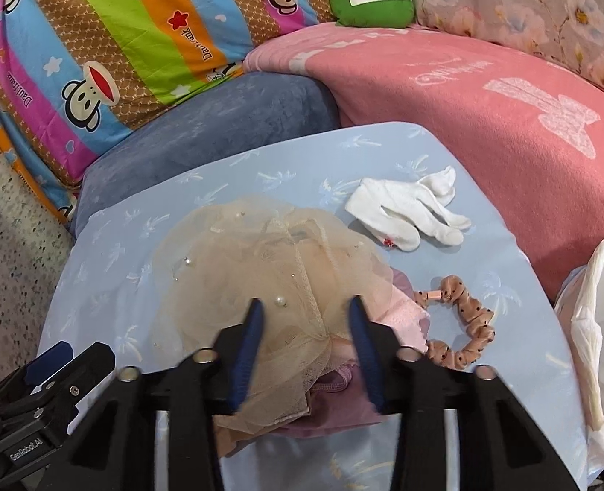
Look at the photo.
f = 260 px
* **the spot at pixel (x=334, y=172) camera depth:** 297 mm
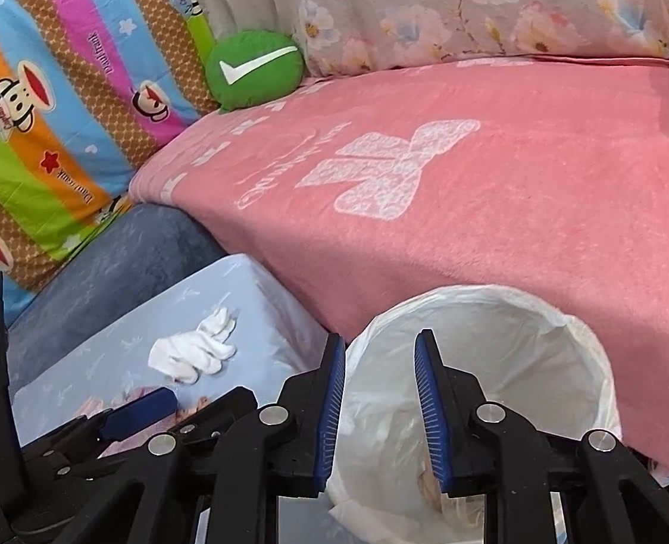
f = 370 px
* **the spot at pixel (x=276, y=181) camera depth:** 602 mm
